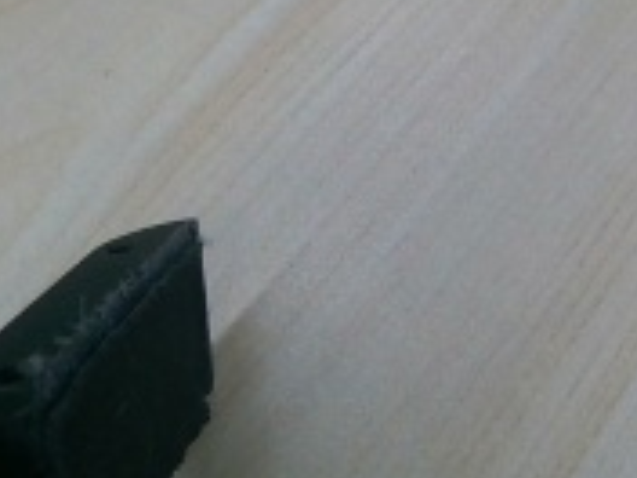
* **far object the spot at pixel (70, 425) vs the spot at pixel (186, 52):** the spot at pixel (186, 52)
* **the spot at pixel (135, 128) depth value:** 127 millimetres
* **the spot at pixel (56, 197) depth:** 123 millimetres
